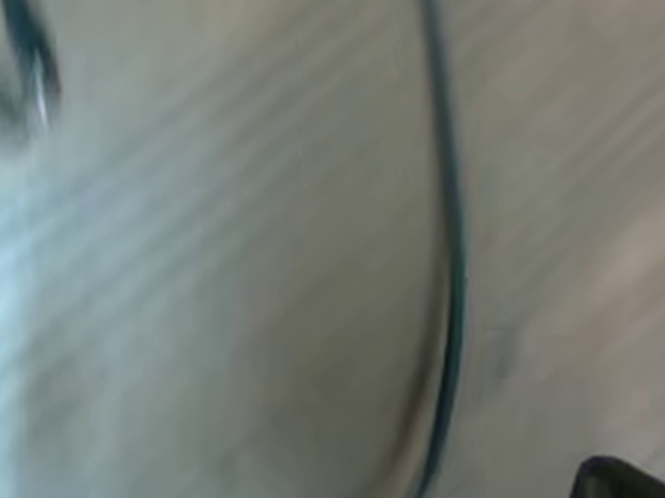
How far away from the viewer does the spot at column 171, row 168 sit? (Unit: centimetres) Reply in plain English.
Estimated at 27 cm.

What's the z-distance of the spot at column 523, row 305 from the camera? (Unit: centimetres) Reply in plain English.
29 cm or so.

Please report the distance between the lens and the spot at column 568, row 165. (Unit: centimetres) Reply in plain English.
I'd estimate 29 cm.

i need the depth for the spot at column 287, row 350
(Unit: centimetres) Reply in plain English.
28 cm or so.

